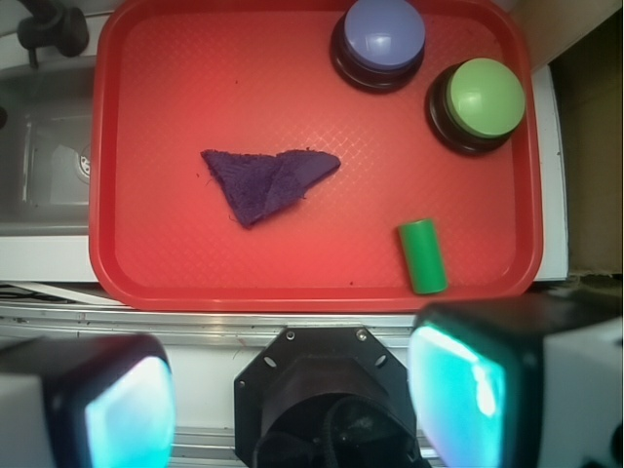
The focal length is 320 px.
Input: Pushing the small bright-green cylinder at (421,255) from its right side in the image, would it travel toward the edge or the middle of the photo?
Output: the middle
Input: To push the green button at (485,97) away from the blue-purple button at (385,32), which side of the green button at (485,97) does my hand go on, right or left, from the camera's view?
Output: left
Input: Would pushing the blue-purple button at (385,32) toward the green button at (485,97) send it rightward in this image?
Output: yes
